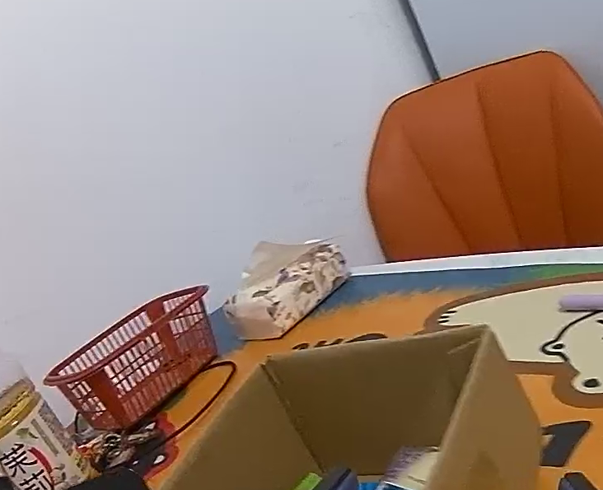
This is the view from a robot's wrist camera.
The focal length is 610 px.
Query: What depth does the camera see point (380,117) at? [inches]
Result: Estimated at 48.0 in.
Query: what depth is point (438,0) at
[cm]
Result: I'd say 118.9 cm.
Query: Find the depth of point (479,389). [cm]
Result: It's roughly 25.7 cm from the lens.
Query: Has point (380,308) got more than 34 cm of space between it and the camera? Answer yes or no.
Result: yes
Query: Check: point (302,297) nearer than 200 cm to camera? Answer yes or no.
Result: yes
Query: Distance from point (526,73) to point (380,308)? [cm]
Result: Around 64.8 cm, point to point.
